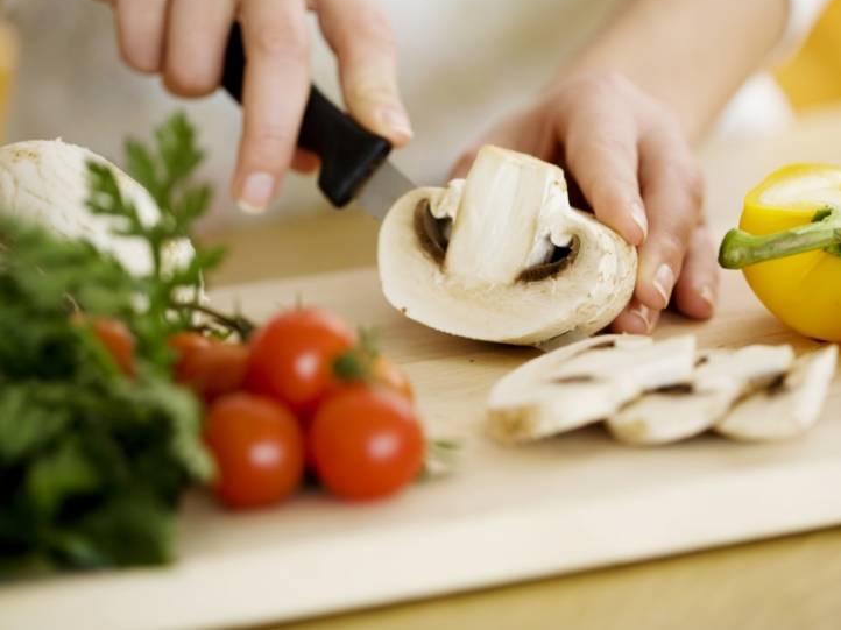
Is the width of the sliced mushroom at (x=504, y=255) above 110 mm?
No
The cherry tomato at (x=366, y=444) less wide than 50 mm?
Yes
To pick up the knife at (x=334, y=144), how wide is it across?
24 mm
How far into the scene is the cherry tomato at (x=366, y=444), counting from the camera?
501 mm
Estimate the distance that separates the cherry tomato at (x=366, y=444) and the sliced mushroom at (x=504, y=255).
139 mm
